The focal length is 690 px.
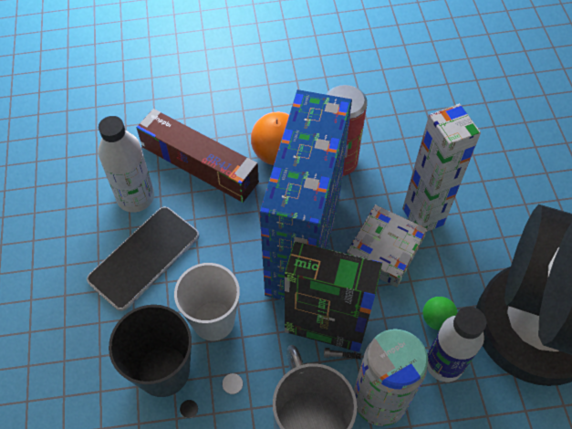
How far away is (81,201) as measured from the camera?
3.069ft

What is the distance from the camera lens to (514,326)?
803 millimetres

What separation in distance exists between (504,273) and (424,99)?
306mm

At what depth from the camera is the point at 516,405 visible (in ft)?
2.62

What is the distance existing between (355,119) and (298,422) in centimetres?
36.3

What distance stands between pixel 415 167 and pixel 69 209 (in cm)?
46.2

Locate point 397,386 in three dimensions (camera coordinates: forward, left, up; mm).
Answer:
(659, -105, -162)

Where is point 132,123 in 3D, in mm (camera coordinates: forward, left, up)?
(1004, 226, 134)

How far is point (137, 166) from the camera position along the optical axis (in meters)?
0.85

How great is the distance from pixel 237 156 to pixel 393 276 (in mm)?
255

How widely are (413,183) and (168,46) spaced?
0.47 metres

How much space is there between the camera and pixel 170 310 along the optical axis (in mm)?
752

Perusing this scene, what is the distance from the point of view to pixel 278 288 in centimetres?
83.5

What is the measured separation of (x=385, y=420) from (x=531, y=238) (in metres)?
0.25

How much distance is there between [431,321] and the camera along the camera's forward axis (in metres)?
0.82

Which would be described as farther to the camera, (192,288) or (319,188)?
(192,288)

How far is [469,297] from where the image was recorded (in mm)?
866

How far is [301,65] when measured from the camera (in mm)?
1060

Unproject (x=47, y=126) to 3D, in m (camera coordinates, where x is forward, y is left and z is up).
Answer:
(1.002, 0.353, 0.131)
